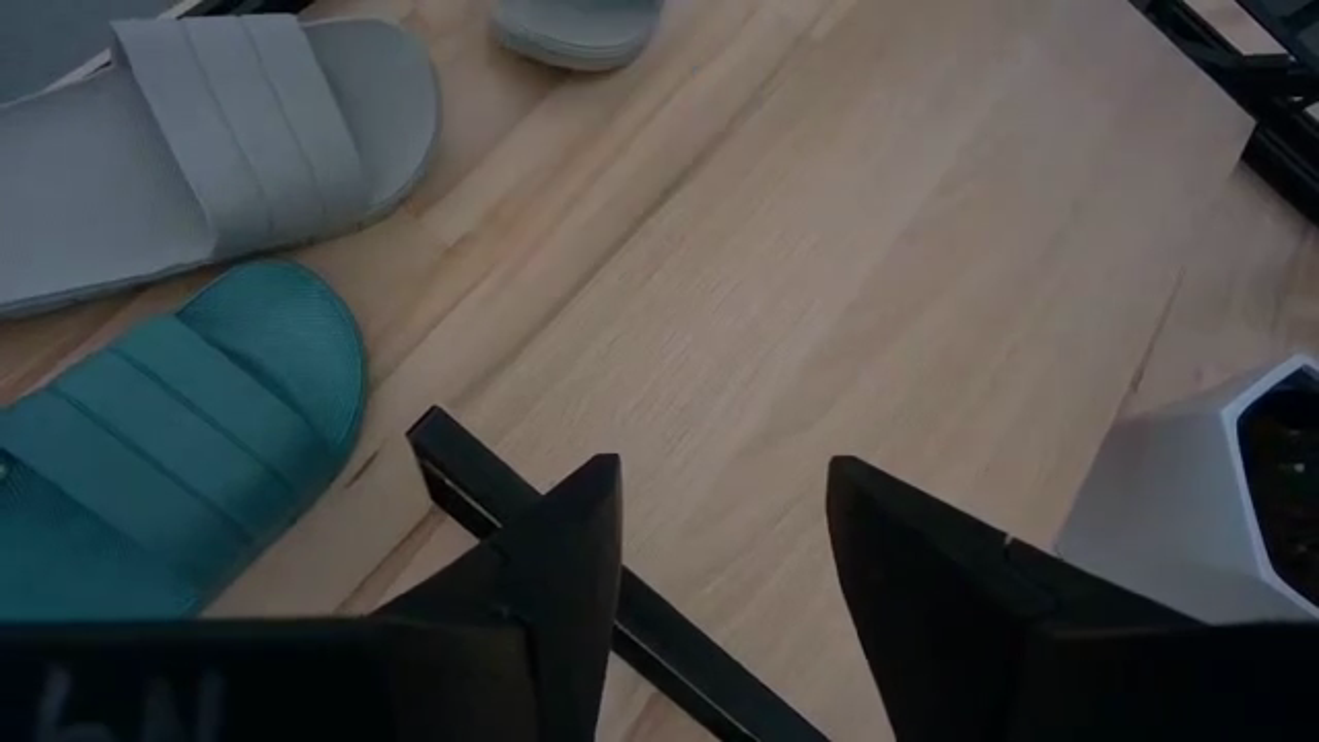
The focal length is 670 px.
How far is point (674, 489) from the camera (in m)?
0.222
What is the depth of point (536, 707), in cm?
6.2
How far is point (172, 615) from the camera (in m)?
0.273
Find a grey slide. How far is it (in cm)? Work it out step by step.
Location: (580, 34)
Edges: (497, 36), (650, 36)
Span in the image = 650 - 497 = 153 px
Actual span ≈ 9.2 cm
Distance = focal length × actual span / span in the image = 670 × 9.2 / 153 = 40.3 cm
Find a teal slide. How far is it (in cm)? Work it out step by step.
Location: (176, 446)
Edges: (103, 351), (240, 569)
Span in the image = √((240 - 103)² + (569 - 351)²) = 257 px
Actual span ≈ 10.4 cm
Distance = focal length × actual span / span in the image = 670 × 10.4 / 257 = 27.1 cm
